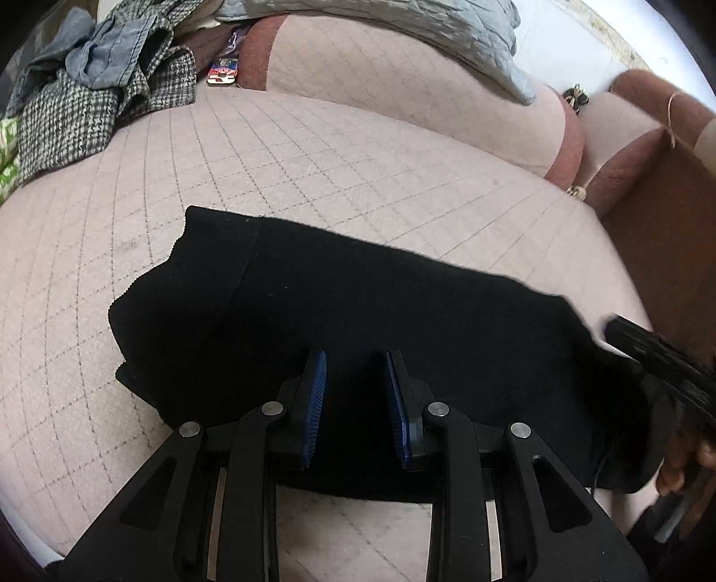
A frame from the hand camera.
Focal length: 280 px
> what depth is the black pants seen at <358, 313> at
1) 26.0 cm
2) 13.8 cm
2)
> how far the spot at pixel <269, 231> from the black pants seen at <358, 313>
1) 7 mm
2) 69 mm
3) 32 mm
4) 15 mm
2)
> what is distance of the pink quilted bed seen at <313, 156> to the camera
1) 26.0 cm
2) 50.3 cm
1)
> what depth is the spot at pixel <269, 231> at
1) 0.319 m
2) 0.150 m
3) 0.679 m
2)
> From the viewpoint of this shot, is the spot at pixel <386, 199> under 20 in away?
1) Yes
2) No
1)
